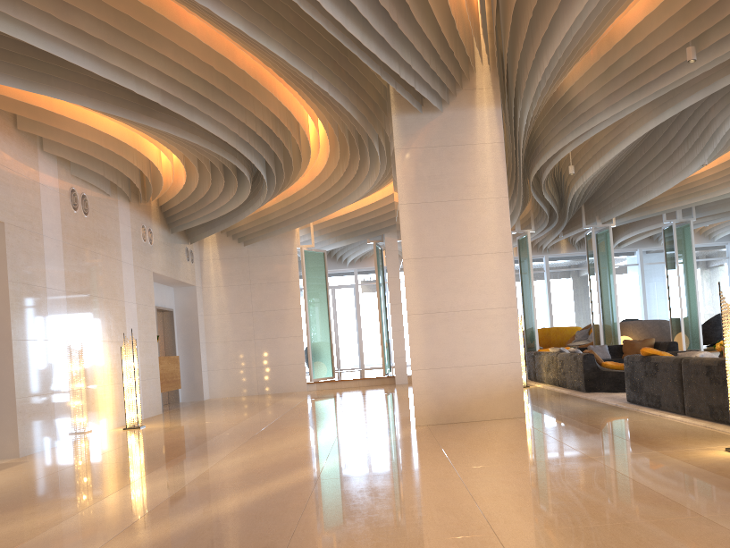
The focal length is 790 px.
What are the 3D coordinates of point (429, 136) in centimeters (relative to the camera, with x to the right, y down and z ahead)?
(73, -155, 906)

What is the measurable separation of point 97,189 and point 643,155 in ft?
30.7

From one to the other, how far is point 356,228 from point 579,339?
769 cm

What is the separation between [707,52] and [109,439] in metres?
8.28

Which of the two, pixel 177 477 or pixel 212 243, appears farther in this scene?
pixel 212 243

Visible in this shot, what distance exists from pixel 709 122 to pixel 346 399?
301 inches

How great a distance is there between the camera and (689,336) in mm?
19168

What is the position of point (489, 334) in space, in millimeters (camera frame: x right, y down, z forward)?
(1399, 684, 8841)

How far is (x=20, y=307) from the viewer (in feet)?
30.3

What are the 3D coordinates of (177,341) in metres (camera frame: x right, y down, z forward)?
(-4.24, 1.53, 18.18)

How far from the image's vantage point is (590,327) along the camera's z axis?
72.5 ft

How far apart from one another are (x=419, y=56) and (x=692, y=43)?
273 cm

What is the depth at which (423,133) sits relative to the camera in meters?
9.06

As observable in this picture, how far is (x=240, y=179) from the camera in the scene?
536 inches

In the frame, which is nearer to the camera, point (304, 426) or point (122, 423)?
point (304, 426)

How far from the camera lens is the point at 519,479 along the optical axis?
498cm

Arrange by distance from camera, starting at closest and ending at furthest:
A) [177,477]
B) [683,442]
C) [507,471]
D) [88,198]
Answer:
1. [507,471]
2. [683,442]
3. [177,477]
4. [88,198]

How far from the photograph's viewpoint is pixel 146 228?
14710 mm

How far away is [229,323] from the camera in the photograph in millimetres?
18791

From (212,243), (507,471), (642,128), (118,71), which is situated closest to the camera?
(507,471)

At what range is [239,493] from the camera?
5.37m

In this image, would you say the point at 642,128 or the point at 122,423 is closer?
the point at 642,128

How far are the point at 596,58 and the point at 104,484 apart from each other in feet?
22.0
